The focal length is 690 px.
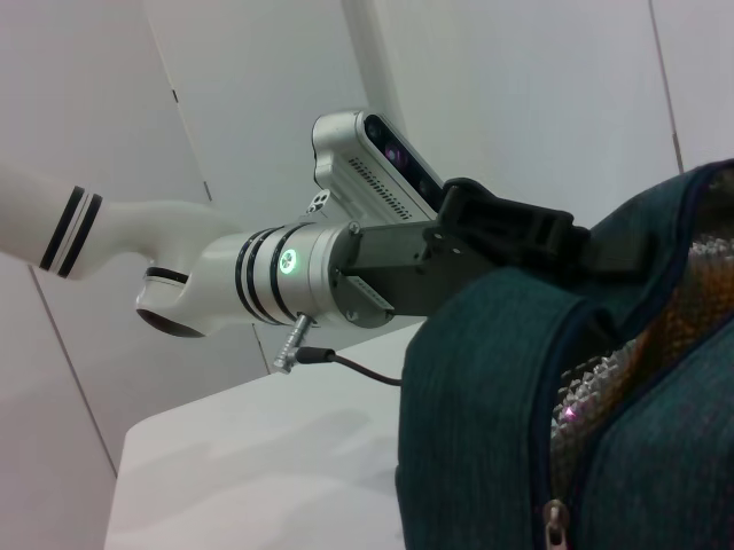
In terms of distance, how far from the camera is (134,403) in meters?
1.56

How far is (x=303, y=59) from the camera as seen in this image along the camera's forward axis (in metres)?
1.42

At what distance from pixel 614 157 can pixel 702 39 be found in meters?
0.18

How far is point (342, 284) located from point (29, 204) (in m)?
0.22

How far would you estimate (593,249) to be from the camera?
0.26m

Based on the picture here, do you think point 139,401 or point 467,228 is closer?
point 467,228

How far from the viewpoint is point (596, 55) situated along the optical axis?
28.62 inches

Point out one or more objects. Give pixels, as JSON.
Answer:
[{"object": "bag", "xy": [492, 401]}]

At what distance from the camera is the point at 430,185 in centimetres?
41.6

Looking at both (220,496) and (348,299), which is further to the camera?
(220,496)

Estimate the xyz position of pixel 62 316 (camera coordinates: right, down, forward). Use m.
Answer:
(-0.659, 0.081, 1.480)

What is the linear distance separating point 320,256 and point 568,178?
580 mm

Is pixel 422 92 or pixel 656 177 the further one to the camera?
pixel 422 92

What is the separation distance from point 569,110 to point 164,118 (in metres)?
0.92

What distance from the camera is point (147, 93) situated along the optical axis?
4.671 ft

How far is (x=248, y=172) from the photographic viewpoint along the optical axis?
1.48 metres

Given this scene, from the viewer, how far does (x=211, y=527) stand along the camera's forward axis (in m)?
0.50

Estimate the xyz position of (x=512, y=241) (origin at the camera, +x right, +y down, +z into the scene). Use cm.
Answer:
(5.3, -1.4, 26.8)
